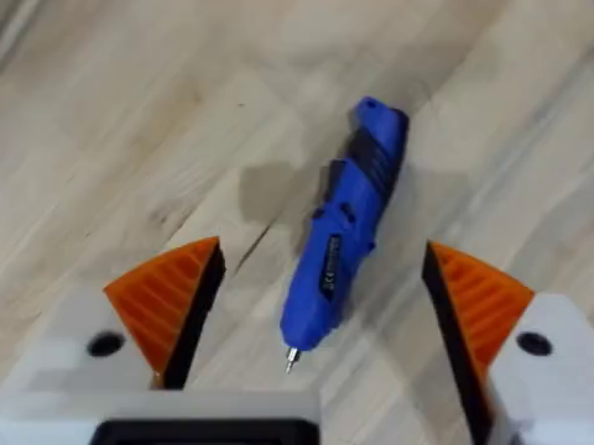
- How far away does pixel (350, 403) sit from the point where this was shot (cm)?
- 40.4 centimeters
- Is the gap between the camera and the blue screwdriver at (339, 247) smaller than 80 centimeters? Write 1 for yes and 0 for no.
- 1
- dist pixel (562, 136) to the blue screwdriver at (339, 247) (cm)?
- 21.9 centimeters
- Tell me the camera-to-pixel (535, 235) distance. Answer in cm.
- 38.7 centimeters
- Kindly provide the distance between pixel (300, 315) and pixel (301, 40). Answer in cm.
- 22.9 centimeters
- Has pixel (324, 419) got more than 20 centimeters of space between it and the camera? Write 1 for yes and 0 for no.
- 1
